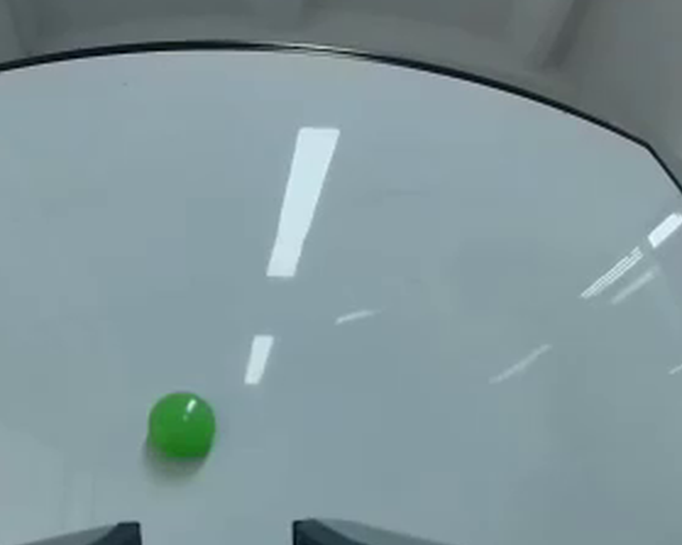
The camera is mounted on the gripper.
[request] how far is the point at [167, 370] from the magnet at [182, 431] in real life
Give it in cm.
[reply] 3.7cm
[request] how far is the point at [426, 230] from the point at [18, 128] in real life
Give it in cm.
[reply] 36.0cm
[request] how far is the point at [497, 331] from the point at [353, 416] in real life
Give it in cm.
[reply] 11.6cm
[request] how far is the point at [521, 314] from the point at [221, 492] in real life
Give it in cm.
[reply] 22.0cm
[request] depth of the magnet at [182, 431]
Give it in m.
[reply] 0.140m
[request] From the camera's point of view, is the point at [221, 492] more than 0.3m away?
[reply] No
